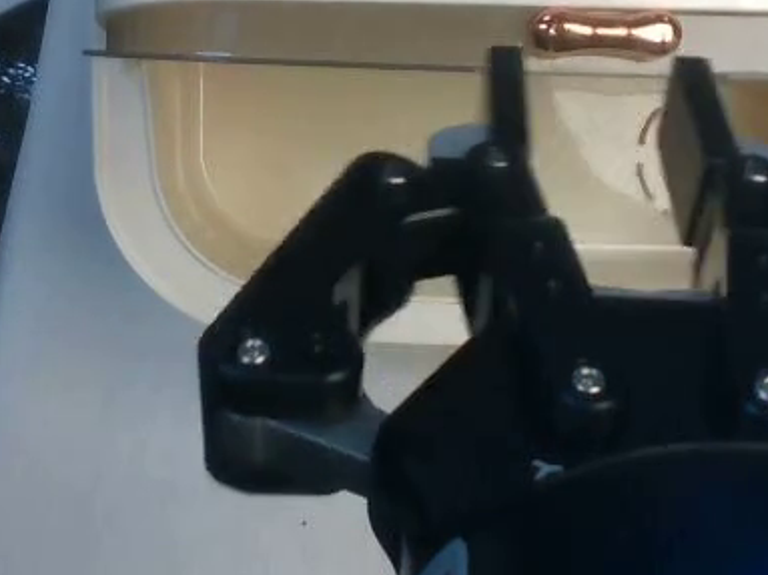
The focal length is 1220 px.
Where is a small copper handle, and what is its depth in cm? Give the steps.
Location: (640, 37)
Edge pixels: (529, 31), (680, 38)
Size in the image = √((680 − 529)² + (38 − 31)²) = 151 px
Real size ≈ 4.4 cm
Distance from the camera = focal length × real size / size in the image = 1220 × 4.4 / 151 = 35.5 cm
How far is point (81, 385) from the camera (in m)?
0.63
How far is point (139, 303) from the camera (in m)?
0.63
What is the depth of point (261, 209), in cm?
62.1
